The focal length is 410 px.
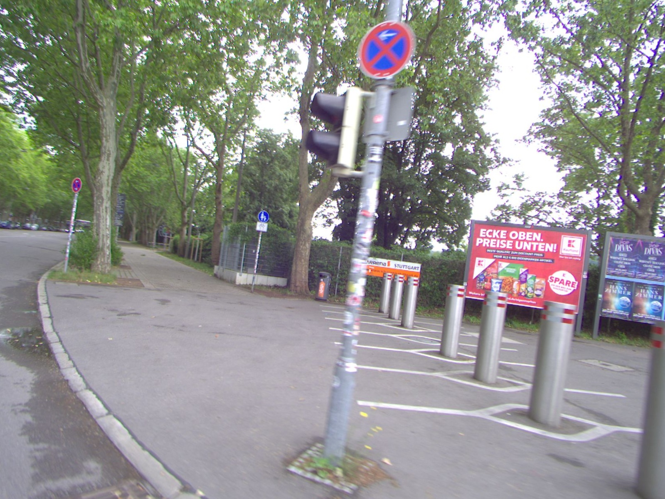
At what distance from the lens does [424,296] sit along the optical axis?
16.3 m

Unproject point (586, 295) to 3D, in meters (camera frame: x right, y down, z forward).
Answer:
(9.10, 1.60, 15.14)

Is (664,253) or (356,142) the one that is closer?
(356,142)

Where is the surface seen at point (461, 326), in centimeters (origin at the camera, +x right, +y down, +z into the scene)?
(234, 135, 753)

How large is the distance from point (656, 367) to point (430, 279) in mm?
7924

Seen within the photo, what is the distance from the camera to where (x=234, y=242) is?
1907cm

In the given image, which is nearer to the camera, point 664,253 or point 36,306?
point 36,306

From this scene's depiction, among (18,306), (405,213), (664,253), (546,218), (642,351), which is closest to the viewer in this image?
(18,306)

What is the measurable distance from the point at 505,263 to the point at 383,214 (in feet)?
45.7

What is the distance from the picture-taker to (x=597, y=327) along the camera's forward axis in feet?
45.7

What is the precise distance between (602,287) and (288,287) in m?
11.9

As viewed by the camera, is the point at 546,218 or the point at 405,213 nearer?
the point at 405,213

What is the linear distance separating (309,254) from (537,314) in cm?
883

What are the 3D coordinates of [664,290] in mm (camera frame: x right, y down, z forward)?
(10642, 1264, 13664)

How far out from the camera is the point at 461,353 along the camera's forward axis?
7998mm

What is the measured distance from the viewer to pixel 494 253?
1481 cm

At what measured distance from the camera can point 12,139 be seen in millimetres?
50614

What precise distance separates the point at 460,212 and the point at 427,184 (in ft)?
16.4

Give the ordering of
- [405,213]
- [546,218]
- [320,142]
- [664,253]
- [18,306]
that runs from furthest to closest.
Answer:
1. [546,218]
2. [405,213]
3. [664,253]
4. [18,306]
5. [320,142]

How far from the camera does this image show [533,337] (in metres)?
12.0

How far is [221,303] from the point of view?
35.4 feet

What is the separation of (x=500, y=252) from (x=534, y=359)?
697cm

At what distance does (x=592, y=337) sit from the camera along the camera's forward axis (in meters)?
13.9
